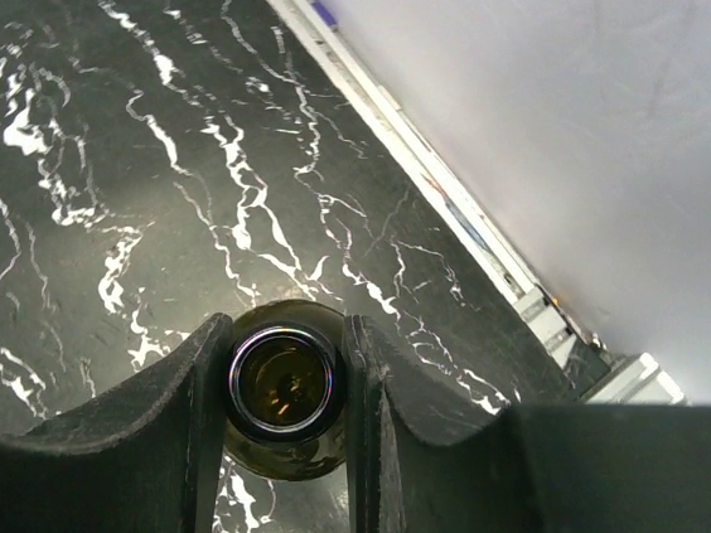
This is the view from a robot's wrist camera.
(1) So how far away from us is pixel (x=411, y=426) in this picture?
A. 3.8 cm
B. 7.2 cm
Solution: B
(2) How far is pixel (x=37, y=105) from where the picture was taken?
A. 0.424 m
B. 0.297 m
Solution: A
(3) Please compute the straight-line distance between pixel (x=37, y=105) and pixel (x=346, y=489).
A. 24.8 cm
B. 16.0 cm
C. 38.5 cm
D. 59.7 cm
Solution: C
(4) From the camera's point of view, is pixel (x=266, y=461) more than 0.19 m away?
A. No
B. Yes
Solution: A
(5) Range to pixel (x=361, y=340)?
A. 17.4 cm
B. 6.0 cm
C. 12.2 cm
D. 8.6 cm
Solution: C
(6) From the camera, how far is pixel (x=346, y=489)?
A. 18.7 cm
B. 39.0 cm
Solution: B
